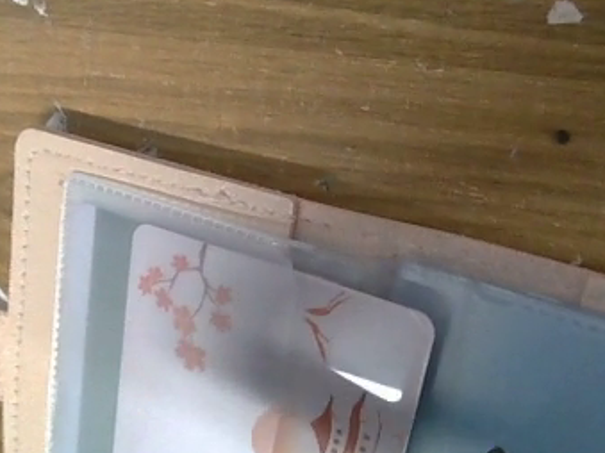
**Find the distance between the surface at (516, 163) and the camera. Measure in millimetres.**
102 millimeters

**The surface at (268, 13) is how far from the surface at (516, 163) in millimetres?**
45 millimeters

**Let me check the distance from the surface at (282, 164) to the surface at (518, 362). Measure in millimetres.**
48 millimeters

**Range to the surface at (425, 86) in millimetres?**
105 millimeters

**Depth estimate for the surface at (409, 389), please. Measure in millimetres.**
109 millimeters

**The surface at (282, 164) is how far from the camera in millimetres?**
116 millimeters

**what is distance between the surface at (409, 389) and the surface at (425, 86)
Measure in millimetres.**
46 millimeters

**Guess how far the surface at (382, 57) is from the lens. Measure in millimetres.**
107 millimeters

